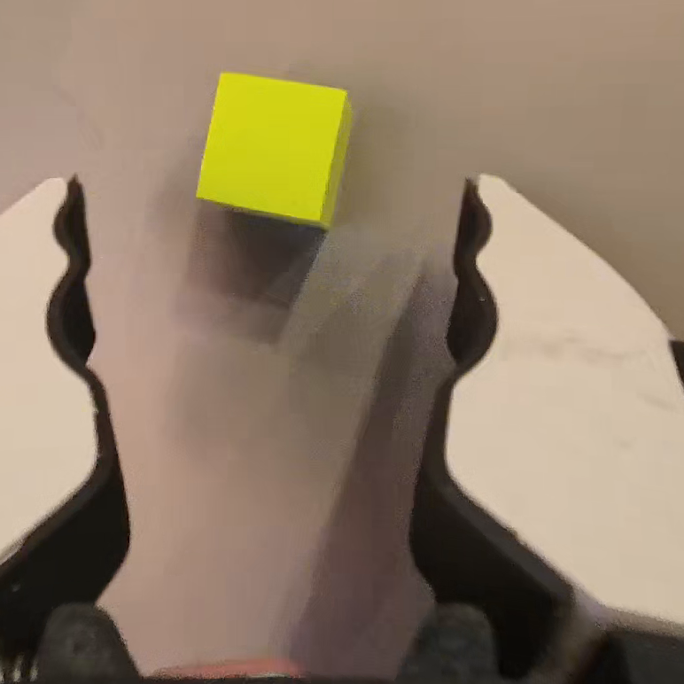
> farther from camera: the surface at (29, 504) or the surface at (414, 42)?
The surface at (414, 42)
> Checking: how far is the surface at (119, 261) from my camera right now in inches?
6.4 inches
> Seen from the camera, which is farther off, the surface at (369, 562) or the surface at (596, 664)?
The surface at (369, 562)
